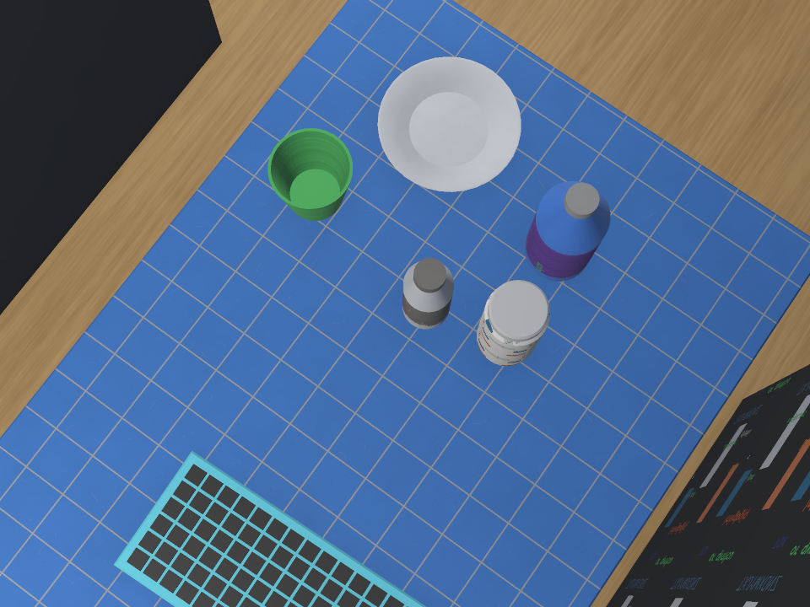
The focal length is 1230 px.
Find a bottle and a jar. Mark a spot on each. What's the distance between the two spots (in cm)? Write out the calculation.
Bottle: pixel (427, 293), depth ≈ 113.4 cm
Jar: pixel (513, 322), depth ≈ 111.1 cm
Difference in the image plane ≈ 8.1 cm
Depth difference = 113.4 - 111.1 = 2.3 cm
Total distance = √(difference in the image plane² + depth difference²) = √(8.1² + 2.3²) = 8.4 cm
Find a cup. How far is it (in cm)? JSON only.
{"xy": [310, 172], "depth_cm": 127.6}
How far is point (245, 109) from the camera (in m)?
2.014
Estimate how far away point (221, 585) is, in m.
1.169
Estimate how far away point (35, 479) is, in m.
1.207
